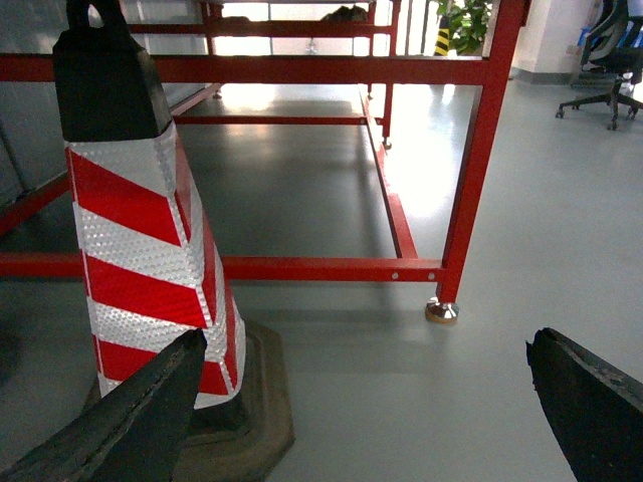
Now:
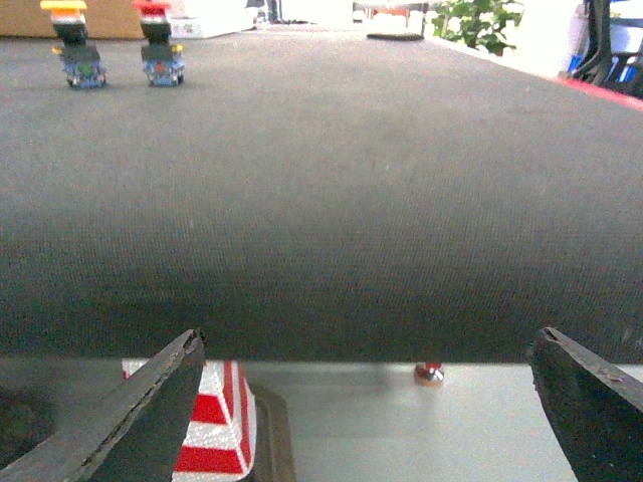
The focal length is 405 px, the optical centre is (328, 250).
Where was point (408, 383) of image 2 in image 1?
[418, 320]
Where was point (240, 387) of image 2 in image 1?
[226, 298]
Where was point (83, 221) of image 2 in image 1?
out of view
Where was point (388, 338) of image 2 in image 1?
out of view
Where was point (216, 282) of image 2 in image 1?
out of view
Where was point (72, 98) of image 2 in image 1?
out of view
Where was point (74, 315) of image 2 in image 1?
out of view
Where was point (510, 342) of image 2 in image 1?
out of view
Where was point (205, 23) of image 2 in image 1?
out of view
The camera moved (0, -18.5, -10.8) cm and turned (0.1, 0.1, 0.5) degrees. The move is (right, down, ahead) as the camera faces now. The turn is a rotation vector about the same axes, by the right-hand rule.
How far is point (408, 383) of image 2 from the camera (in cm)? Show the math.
Match in image 1: (418, 320)
Lens distortion: small
Without the rotation = (418, 320) rotated by (-0.1, -0.1, -0.5) degrees = (418, 320)
Shift in y = 320 - 383 = -63 px
Pixels from centre = 320 - 250 = 70 px
Depth = (focal length × move down - pixels from centre × move ahead) / shift = (405 × (-18.5) - 70 × (-10.8)) / (-63) = (-7492.5 - (-756)) / (-63) = -6736.5 / (-63) = 106.9 cm
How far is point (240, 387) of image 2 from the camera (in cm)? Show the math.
Match in image 1: (226, 298)
Lens distortion: small
Without the rotation = (226, 298) rotated by (-0.1, -0.1, -0.5) degrees = (226, 300)
Shift in y = 300 - 387 = -87 px
Pixels from centre = 300 - 250 = 50 px
Depth = (focal length × move down - pixels from centre × move ahead) / shift = (405 × (-18.5) - 50 × (-10.8)) / (-87) = (-7492.5 - (-540)) / (-87) = -6952.5 / (-87) = 79.9 cm
